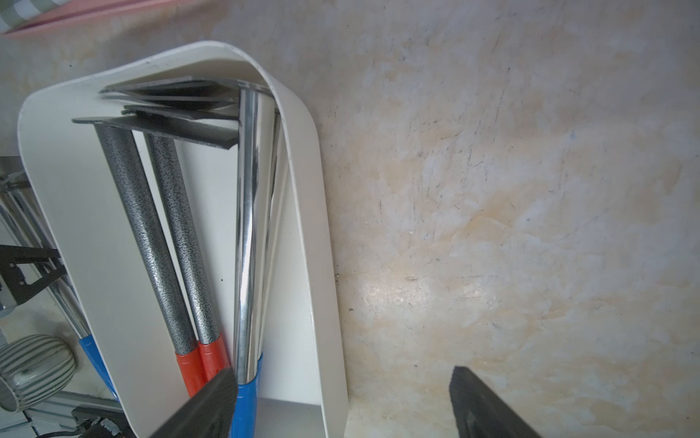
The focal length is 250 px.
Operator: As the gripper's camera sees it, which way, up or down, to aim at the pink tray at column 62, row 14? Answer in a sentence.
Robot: I'd say up.
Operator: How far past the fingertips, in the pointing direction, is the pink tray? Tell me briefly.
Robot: Close to 0.253 m.
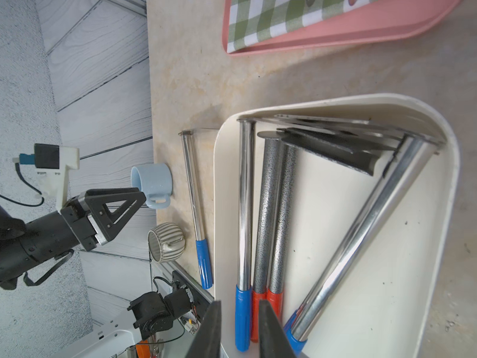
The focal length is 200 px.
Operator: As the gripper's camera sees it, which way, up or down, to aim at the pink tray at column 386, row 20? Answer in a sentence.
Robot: I'd say up.
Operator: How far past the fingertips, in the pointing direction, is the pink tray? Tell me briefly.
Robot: Close to 0.180 m.
